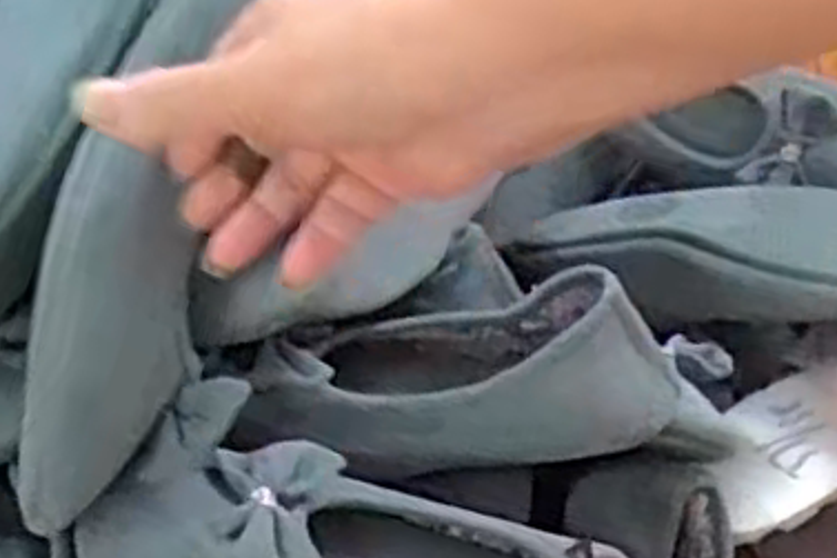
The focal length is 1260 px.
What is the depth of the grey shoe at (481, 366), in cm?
56.5
